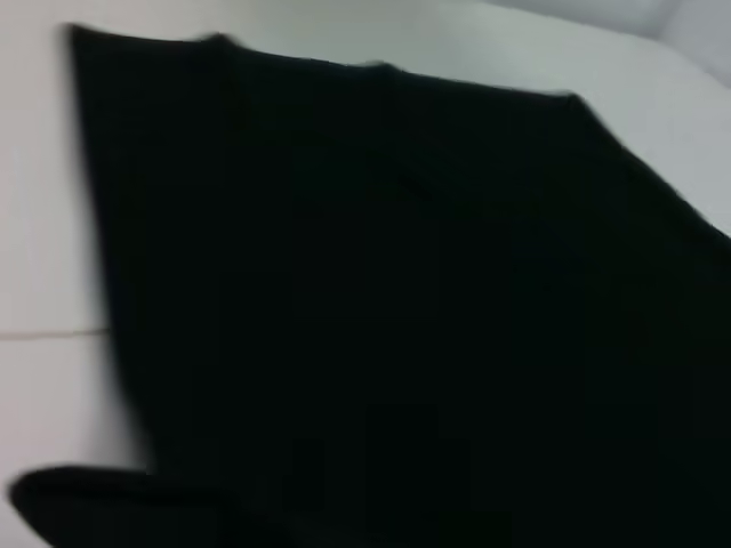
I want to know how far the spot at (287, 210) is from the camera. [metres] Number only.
0.425
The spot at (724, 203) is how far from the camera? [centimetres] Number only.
68.3
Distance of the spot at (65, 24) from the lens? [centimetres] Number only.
52.6
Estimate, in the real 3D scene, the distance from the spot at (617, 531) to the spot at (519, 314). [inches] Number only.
5.5
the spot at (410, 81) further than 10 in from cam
yes
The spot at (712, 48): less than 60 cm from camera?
no
